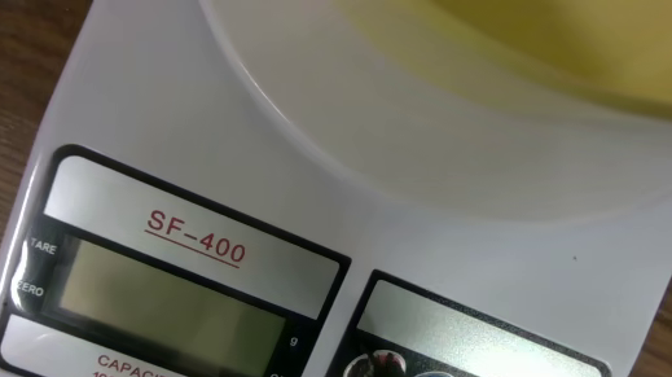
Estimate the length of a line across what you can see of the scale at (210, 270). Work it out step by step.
Physical span: about 15.3 cm
Opposite edges: (21, 186), (644, 336)
Span in pixels = sqrt((644 - 21)^2 + (336 - 186)^2) = 641 px
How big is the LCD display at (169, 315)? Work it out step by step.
Physical span: about 4.9 cm
Opposite edges: (67, 276), (271, 355)
Span in pixels = sqrt((271 - 67)^2 + (355 - 276)^2) = 219 px
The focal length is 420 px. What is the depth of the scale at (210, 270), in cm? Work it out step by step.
Distance from the camera = focal length * physical span / span in pixels = 420 * 15.3 / 641 = 10.0 cm
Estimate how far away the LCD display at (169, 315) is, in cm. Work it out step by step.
Distance from the camera = focal length * physical span / span in pixels = 420 * 4.9 / 219 = 9.4 cm
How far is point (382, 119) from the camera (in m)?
0.084
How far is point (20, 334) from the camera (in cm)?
9.6
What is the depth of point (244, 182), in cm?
9.4
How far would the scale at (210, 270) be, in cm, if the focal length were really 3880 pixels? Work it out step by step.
Distance from the camera = focal length * physical span / span in pixels = 3880 * 15.3 / 641 = 92.6 cm
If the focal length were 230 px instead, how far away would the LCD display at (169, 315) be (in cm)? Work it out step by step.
Distance from the camera = focal length * physical span / span in pixels = 230 * 4.9 / 219 = 5.1 cm
